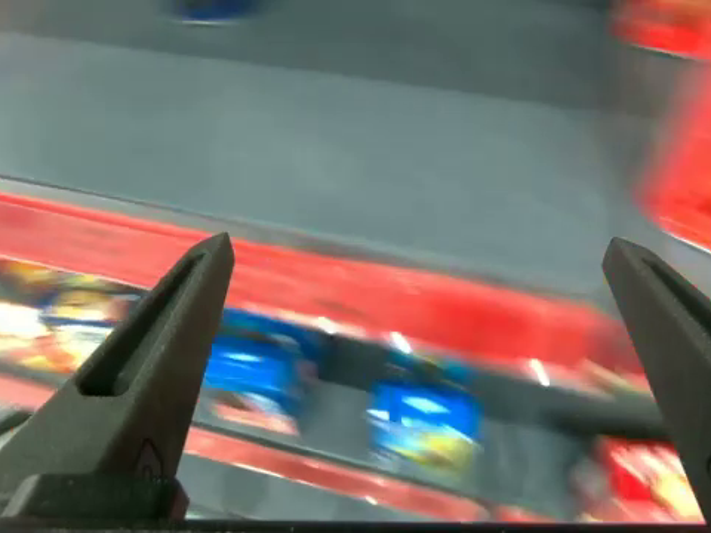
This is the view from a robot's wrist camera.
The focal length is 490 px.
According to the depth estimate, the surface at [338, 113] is 272 mm from the camera.
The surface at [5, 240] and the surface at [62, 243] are 38 mm apart.
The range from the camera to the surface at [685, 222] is 202 mm.
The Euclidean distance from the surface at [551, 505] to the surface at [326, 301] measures 365 mm.
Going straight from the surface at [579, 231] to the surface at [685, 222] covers 45 mm.
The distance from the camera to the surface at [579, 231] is 210 mm.
